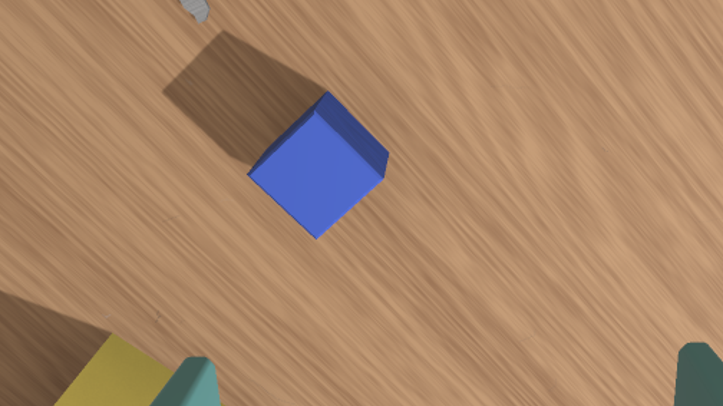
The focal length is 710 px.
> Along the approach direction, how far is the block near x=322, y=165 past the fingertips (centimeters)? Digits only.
12.4
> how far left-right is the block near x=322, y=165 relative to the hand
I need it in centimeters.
left 3.8
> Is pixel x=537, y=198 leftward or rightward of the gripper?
right
